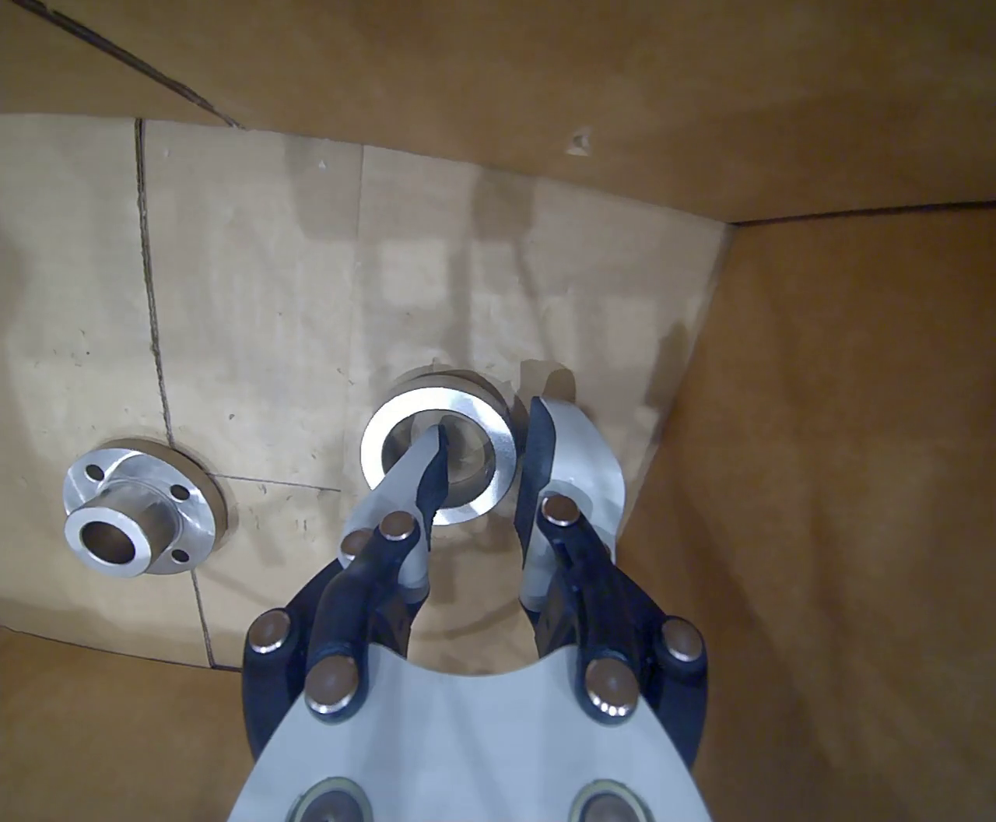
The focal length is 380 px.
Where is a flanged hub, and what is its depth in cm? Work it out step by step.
Position in the image: (142, 511)
Opposite edges: (143, 440), (147, 574)
Apparent size = sqrt((147 - 143)^2 + (574 - 440)^2) = 134 px
Actual size ≈ 4.7 cm
Distance = focal length * actual size / apparent size = 380 * 4.7 / 134 = 13.3 cm
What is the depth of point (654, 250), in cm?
11.2
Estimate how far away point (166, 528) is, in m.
0.133
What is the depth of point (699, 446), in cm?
12.4
